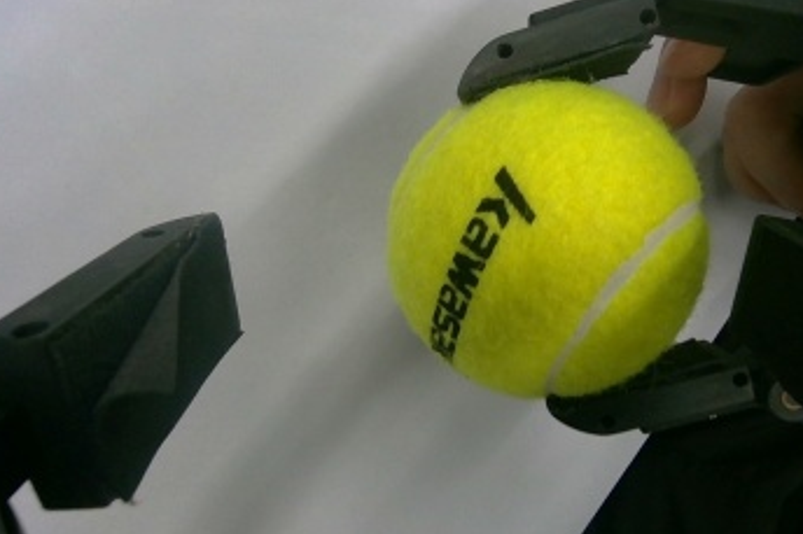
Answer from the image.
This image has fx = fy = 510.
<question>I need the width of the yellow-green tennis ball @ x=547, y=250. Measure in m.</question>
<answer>0.061 meters</answer>
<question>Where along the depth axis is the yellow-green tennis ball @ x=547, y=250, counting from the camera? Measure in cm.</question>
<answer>8.6 centimeters</answer>
